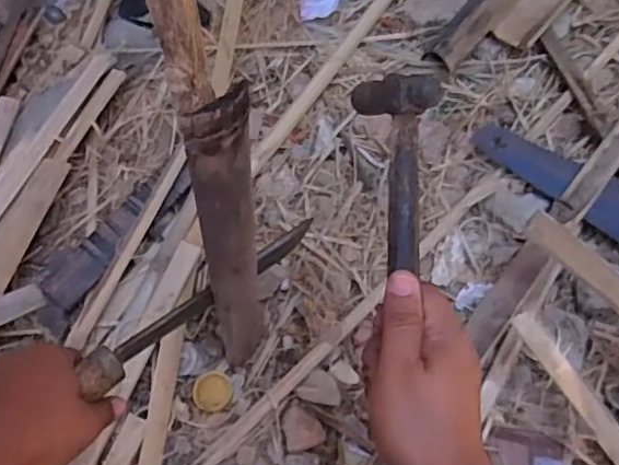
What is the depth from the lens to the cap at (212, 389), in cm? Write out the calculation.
Edges: (212, 371), (212, 414)
True size parallel to the image plane ≈ 4.4 cm
Size in the image = 414 - 371 = 43 px
Focal length ≈ 630 px
Distance from the camera = focal length × true size / size in the image = 630 × 4.4 / 43 = 64.5 cm
